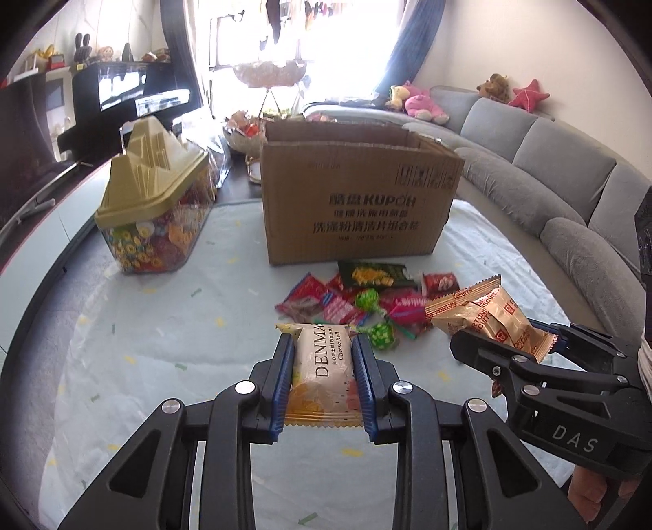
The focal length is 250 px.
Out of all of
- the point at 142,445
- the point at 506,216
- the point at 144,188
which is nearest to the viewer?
the point at 142,445

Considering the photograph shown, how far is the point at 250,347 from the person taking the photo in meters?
0.219

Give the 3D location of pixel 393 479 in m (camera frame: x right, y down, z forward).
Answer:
(0.053, 0.151, 0.137)

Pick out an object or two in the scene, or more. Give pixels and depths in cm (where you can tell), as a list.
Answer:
- grey sofa (571, 175)
- gold mountain-shaped lid (157, 200): 22.4 cm
- open cardboard box (359, 204): 25.8 cm
- white Denma cheese ball packet (324, 373): 10.0 cm

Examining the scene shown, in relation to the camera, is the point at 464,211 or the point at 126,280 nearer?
the point at 126,280

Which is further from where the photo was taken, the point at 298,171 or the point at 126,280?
the point at 126,280

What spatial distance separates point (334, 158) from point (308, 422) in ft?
0.696

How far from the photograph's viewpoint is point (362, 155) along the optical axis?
0.715ft

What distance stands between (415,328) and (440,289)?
2.75 inches

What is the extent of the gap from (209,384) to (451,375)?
221 millimetres

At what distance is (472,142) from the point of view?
4.376 ft

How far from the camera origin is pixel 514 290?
0.291 m

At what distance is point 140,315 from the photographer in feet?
0.748

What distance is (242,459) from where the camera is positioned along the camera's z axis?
0.049 metres

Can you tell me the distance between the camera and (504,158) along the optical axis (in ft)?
4.103

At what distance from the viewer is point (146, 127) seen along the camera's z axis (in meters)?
0.221

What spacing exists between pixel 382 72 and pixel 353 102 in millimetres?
849

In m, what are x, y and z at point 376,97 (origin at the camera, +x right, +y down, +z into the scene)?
(0.485, -1.629, 1.805)
